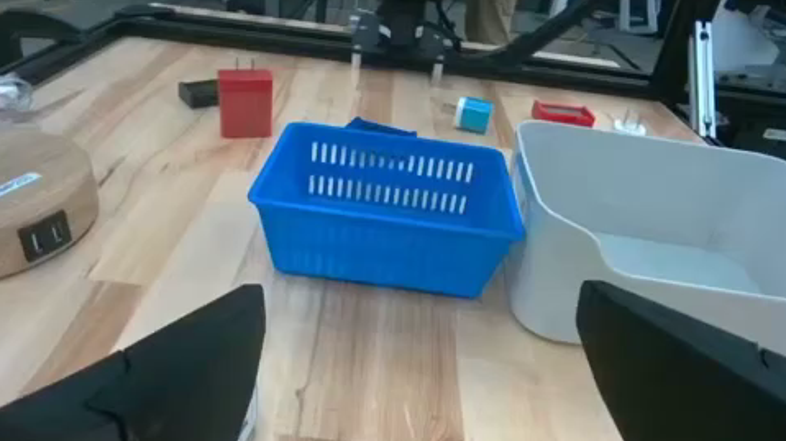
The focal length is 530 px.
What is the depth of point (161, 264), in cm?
32.4
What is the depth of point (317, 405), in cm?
25.2
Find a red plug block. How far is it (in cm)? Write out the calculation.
Position in the image: (243, 84)
Opposite edges: (245, 71), (245, 136)
Span in pixels = 136 - 71 = 65 px
Actual span: about 5.8 cm
Distance from the camera = focal length * actual span / span in pixels = 530 * 5.8 / 65 = 47.3 cm
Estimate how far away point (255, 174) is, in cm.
43.0
